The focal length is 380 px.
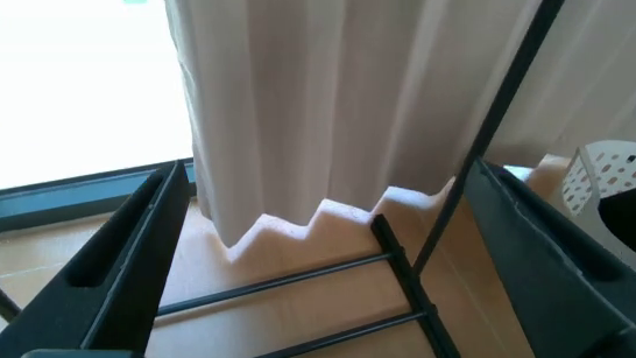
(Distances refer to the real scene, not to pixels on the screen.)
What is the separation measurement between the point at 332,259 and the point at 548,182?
77.8cm

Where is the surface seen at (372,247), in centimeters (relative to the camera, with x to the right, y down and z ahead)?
(14.3, 18.3, 102.3)

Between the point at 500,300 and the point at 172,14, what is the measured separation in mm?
937

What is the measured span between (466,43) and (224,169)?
0.56 meters

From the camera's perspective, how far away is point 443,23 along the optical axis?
31.15 inches

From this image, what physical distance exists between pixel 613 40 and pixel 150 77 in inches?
42.49

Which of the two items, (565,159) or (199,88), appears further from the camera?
(565,159)

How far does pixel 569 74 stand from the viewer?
958 millimetres

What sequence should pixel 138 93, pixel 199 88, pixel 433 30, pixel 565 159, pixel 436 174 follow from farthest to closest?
pixel 565 159, pixel 436 174, pixel 138 93, pixel 433 30, pixel 199 88

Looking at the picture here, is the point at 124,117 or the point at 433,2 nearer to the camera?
the point at 433,2

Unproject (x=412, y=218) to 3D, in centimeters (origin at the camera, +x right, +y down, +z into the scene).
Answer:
(27.1, 11.4, 111.0)

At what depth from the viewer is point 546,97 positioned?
3.215ft

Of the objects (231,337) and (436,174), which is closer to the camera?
(231,337)

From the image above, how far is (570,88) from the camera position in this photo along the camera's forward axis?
1.00 metres

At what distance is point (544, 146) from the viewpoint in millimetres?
1164

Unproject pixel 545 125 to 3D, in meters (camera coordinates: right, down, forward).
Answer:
(0.634, -0.149, 1.096)

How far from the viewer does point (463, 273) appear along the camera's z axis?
3.260ft

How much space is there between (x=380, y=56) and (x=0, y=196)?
100.8 cm

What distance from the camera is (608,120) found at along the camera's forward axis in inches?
46.57

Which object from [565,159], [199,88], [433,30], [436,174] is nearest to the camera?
[199,88]

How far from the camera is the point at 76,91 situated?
854 millimetres

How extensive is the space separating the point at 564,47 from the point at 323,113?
1.793 feet

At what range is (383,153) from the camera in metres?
0.93
